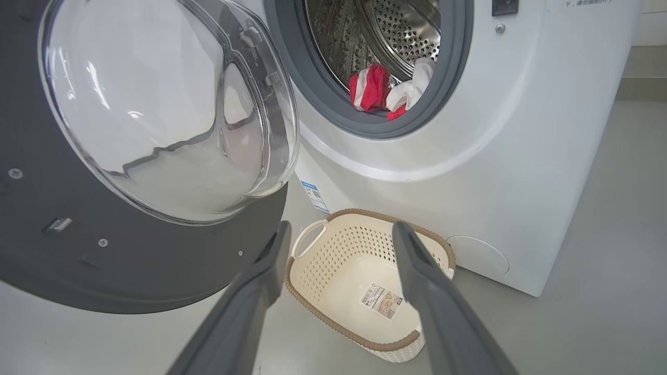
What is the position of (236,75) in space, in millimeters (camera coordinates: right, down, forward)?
(-107, -146, 277)

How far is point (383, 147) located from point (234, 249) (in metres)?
0.283

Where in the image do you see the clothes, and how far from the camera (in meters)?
(376, 87), 0.442 meters

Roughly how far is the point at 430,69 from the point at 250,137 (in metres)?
0.307

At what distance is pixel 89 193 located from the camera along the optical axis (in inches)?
7.51

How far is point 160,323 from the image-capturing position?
2.231 ft

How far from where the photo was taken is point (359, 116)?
0.449 meters

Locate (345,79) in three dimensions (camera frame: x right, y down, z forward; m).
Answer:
(0.022, -0.249, 0.489)

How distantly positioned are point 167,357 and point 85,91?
0.642 m

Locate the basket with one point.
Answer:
(338, 245)

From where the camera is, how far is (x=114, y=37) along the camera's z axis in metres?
0.188

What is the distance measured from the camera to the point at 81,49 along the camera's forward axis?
17.5 centimetres

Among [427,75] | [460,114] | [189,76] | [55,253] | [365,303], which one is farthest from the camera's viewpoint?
[365,303]

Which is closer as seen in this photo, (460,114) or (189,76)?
(189,76)

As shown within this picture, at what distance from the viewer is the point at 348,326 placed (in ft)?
1.654

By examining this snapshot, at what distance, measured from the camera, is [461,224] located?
16.16 inches

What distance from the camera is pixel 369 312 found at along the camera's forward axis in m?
0.512

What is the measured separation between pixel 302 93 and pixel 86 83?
0.337m

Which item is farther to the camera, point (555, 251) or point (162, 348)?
point (162, 348)
